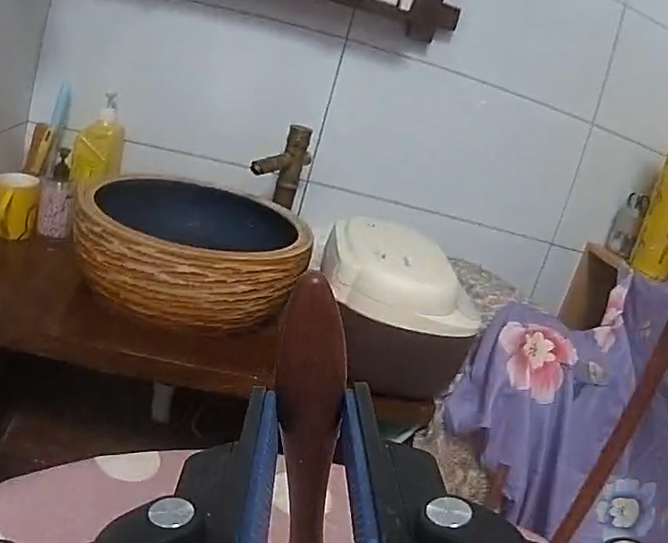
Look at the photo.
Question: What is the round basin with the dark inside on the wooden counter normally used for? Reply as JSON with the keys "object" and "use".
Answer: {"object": "basin", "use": "washing hands and face"}

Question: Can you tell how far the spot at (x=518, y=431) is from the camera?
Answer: Looks like 0.822m.

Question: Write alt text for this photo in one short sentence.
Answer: A gripper holds a dark wooden handle in front of a round textured basin on a wooden counter against a tiled wall.

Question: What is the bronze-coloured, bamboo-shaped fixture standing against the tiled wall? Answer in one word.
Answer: Faucet

